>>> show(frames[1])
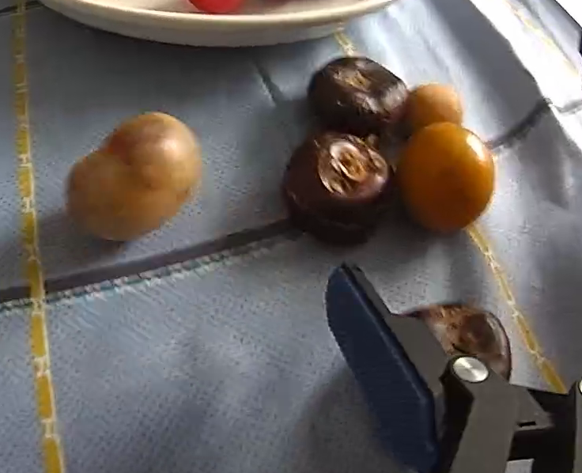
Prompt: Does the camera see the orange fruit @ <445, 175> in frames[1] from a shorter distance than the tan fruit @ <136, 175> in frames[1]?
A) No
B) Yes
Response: A

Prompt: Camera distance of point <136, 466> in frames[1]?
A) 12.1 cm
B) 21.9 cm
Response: A

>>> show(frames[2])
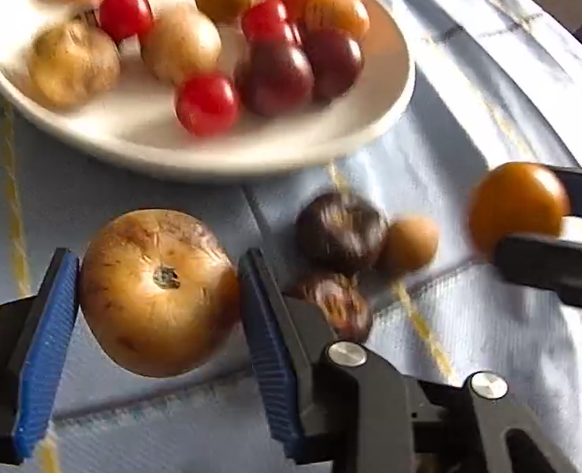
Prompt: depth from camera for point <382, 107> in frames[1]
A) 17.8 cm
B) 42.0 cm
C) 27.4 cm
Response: A

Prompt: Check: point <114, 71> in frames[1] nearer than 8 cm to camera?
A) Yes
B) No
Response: B

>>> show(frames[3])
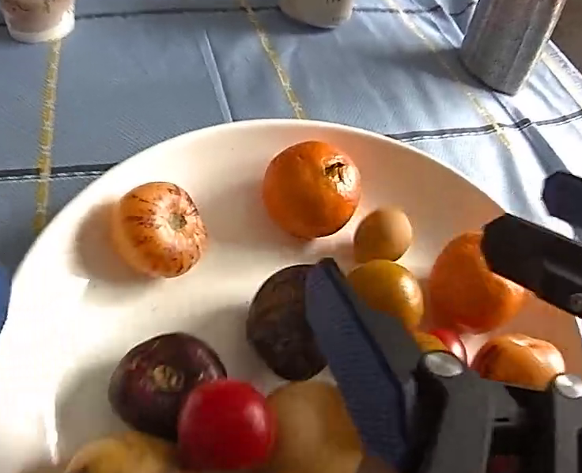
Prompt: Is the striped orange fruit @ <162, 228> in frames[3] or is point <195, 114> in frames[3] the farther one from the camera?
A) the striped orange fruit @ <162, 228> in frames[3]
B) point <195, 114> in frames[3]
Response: B

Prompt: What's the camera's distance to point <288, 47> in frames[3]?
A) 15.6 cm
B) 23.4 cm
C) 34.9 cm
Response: C

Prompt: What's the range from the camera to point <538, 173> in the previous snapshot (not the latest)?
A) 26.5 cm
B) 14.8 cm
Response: B

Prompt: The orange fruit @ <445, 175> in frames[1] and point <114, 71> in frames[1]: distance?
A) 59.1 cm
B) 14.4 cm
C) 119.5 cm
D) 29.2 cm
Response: B

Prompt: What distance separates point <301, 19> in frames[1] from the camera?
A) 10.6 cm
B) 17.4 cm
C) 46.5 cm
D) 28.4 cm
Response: B

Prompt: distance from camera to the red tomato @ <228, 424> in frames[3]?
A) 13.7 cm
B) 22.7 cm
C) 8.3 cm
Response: A

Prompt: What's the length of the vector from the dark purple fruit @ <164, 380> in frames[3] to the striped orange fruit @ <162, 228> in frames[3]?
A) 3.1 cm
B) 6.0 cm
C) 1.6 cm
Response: B

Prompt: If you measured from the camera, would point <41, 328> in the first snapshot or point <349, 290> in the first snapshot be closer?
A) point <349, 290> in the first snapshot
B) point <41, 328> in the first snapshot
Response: A

